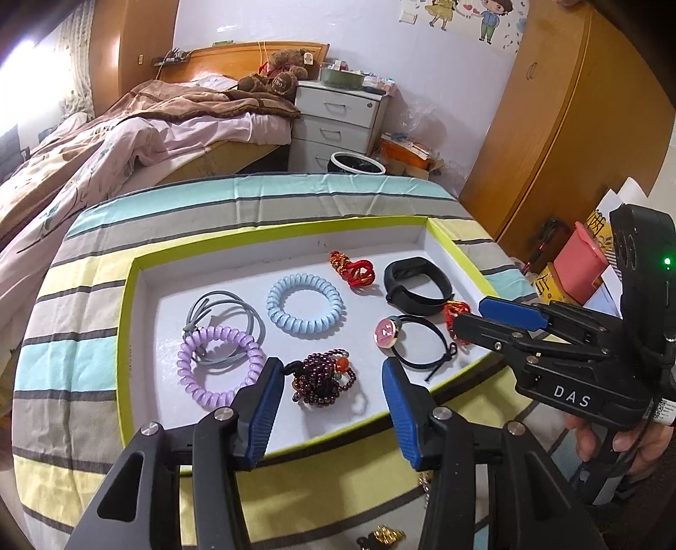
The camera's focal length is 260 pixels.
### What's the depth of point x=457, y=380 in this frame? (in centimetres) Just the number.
17.5

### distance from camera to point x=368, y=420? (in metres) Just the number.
0.115

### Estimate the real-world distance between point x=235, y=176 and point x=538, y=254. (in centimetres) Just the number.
101.4

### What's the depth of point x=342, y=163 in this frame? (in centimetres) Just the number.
105.5

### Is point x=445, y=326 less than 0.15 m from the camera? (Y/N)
N.

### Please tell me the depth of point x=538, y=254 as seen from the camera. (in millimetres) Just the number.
758

